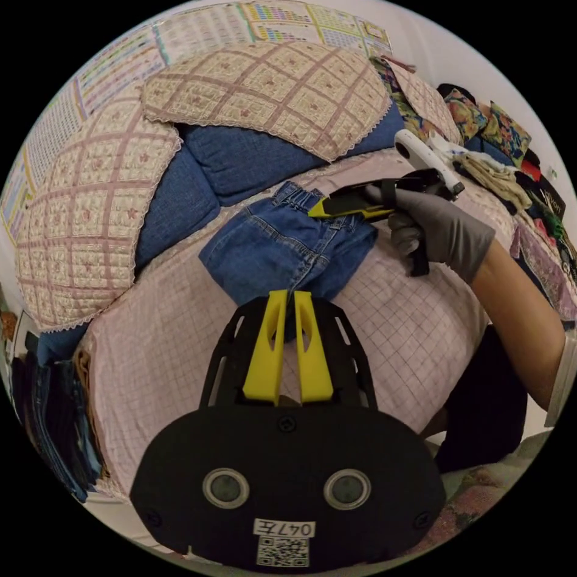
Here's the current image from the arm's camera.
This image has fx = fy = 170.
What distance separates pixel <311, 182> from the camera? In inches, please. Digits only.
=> 28.7
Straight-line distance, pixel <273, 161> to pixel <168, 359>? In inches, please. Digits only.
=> 35.4
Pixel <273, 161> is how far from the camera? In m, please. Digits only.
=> 0.685
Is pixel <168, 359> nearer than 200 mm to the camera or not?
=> no
